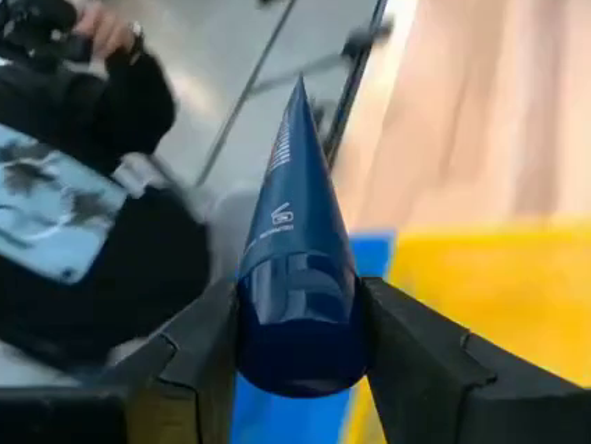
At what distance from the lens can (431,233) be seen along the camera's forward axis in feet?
0.836

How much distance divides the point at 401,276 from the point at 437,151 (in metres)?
0.142

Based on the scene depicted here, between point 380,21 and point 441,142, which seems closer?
point 441,142

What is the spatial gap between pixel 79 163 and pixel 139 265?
0.195m

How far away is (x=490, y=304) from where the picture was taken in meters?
0.265

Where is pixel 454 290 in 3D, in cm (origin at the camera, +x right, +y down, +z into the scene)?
(9.1, 3.9, 27.2)

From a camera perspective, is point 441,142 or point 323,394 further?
point 441,142

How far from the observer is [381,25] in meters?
0.503

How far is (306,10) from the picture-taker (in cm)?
267.9

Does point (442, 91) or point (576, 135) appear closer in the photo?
point (576, 135)

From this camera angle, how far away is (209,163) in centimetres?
235.8

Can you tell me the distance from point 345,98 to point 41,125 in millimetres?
492

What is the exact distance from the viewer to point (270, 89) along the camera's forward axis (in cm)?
239.9

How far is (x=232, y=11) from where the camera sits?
3.443m

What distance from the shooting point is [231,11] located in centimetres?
346.8

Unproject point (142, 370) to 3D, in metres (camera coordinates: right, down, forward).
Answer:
(-0.021, 0.021, 0.061)

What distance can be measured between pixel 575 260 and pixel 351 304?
0.601 feet

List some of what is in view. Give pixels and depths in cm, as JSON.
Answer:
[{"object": "tube", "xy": [294, 266], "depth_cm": 9.5}, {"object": "dark printed shirt", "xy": [13, 230], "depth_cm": 62.8}]
